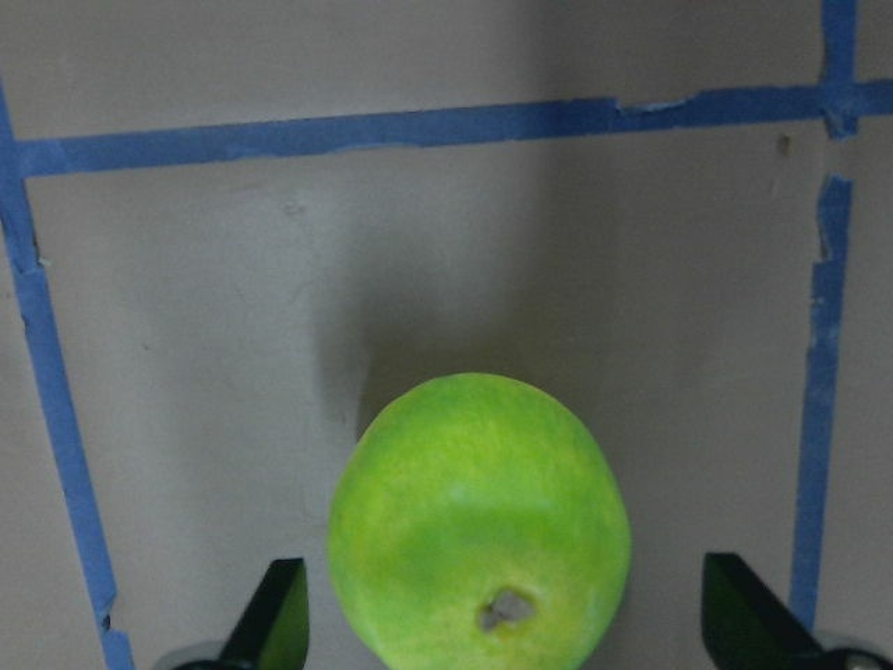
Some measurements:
From the wrist camera's point of view, how high or low is the green apple @ (479, 526) relative to the gripper's aim? Report lengths in metres.

up: 0.017 m

Quick one: lateral offset from the jaws to the green apple @ (479, 526)? Report lengths in metres.

left: 0.006 m

What distance is the green apple @ (479, 526) from the camera at? Report lengths in metres.

about 0.144 m

